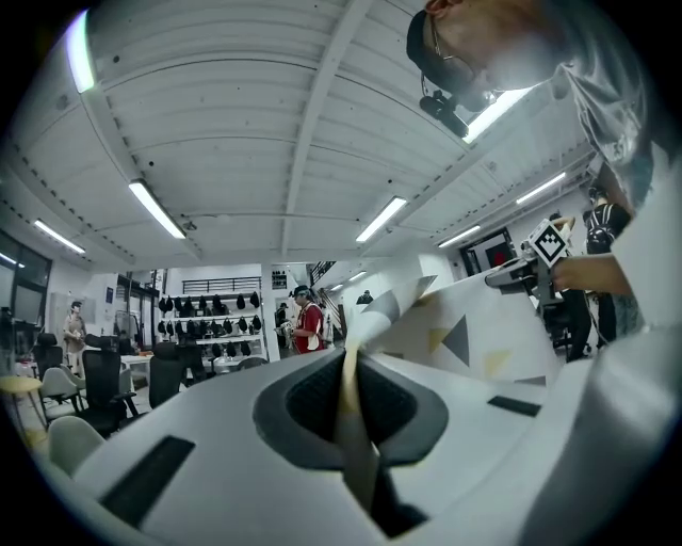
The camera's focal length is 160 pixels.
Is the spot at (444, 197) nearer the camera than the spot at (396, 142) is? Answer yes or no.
No
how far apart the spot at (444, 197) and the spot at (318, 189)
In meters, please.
Approximately 2.32 meters
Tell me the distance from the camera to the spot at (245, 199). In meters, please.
Approximately 1.90 meters
